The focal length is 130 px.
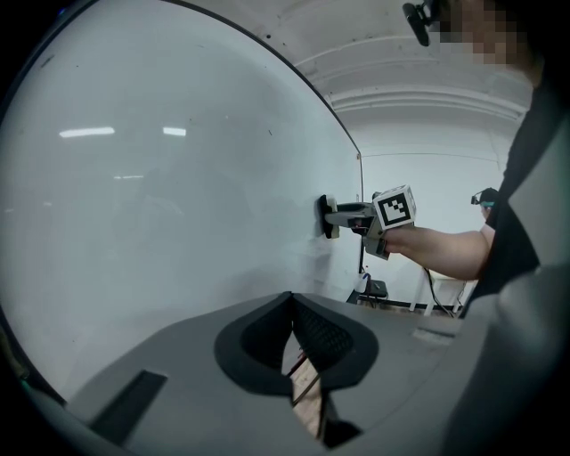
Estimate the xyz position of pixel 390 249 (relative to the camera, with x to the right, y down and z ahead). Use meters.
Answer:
(0.236, 0.053, 0.261)

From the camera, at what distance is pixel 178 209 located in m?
0.12

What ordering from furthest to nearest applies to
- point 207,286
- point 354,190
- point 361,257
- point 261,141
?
point 361,257 > point 354,190 > point 261,141 > point 207,286

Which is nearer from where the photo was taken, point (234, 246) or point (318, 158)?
point (234, 246)

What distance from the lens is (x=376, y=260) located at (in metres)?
1.67

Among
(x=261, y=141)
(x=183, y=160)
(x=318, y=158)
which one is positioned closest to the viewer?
(x=183, y=160)

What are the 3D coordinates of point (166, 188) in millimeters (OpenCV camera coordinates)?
(-125, -40, 110)

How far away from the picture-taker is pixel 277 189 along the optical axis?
0.753 ft

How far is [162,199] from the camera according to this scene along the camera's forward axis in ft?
0.35

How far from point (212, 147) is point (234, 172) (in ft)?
0.14

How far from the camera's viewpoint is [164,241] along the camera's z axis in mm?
111

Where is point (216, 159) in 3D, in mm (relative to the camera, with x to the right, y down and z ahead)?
(-88, -84, 148)

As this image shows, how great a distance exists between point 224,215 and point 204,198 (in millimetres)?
33

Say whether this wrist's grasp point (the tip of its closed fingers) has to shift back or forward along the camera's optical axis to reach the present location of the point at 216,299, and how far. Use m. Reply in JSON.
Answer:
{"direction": "forward", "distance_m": 0.044}

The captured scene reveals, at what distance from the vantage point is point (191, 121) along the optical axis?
4.58 inches

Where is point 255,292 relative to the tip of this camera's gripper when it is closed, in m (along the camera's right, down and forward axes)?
(-0.060, 0.053, 0.091)

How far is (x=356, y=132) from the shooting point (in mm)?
1748

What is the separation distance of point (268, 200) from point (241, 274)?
12.2cm

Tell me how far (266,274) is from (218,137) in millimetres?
218

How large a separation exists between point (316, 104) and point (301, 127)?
0.17 meters

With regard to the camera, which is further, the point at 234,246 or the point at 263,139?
the point at 263,139

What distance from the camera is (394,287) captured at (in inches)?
58.76

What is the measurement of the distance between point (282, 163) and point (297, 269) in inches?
8.67

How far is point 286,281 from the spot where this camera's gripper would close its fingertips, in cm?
16.0

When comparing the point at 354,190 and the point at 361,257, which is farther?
the point at 361,257

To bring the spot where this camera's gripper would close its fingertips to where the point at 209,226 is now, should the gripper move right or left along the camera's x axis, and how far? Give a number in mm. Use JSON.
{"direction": "left", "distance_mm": 101}

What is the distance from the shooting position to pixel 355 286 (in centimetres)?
74.8
